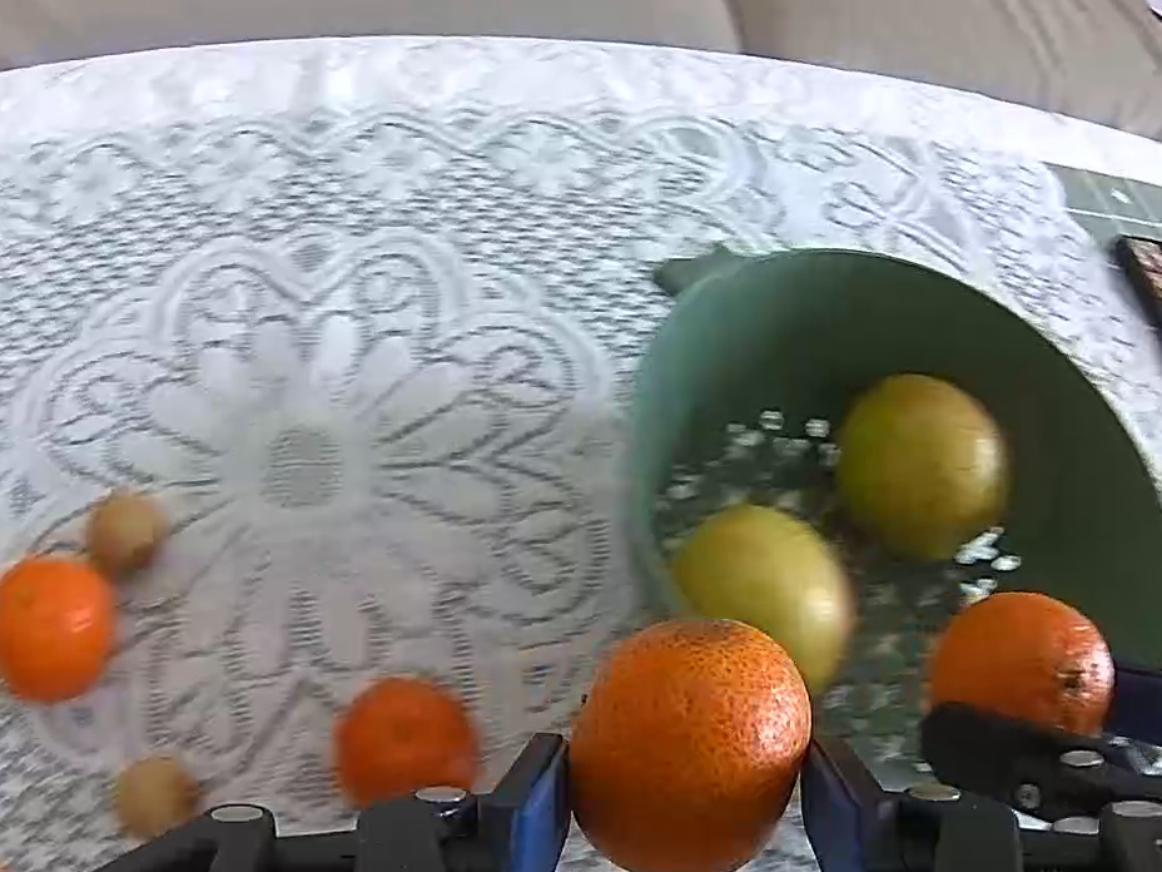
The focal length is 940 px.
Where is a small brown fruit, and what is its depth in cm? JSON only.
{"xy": [159, 791], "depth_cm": 23.0}
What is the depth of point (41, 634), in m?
0.228
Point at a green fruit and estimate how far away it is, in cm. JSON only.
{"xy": [756, 564], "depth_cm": 27.6}
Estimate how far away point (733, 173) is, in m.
0.460
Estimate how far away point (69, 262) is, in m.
0.331
